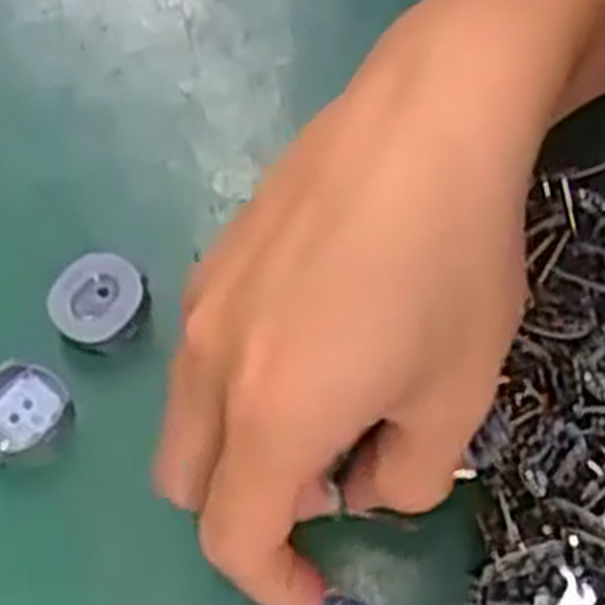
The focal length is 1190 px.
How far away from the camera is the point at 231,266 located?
0.910ft

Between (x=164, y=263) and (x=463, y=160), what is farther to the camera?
(x=164, y=263)

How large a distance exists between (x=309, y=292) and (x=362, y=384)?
2.3 centimetres

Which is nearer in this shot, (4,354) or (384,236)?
(384,236)

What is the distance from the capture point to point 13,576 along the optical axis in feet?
1.116

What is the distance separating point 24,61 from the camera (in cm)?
41.2

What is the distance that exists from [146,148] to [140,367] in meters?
0.076

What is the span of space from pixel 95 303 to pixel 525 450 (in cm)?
13.3

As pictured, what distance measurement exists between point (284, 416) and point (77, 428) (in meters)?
0.115

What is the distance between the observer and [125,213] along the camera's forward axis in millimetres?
383

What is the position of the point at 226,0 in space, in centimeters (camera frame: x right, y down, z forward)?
(-2.5, -10.2, 41.1)

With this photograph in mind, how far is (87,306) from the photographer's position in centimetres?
35.7

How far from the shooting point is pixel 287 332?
0.257m

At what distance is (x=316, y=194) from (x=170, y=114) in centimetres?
14.3

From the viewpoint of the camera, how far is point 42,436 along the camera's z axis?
0.351 metres

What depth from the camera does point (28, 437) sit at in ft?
1.151

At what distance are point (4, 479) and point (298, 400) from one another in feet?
0.435

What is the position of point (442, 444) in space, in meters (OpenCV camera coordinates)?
(0.033, 0.034, 0.279)

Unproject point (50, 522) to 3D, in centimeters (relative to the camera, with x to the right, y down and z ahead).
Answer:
(-7.2, 6.3, 34.7)

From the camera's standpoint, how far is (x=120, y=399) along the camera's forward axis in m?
0.357
